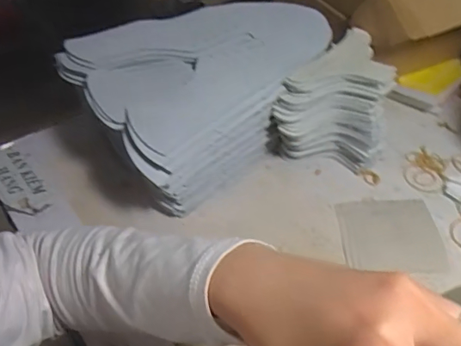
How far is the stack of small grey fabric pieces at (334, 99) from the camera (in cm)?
54.4
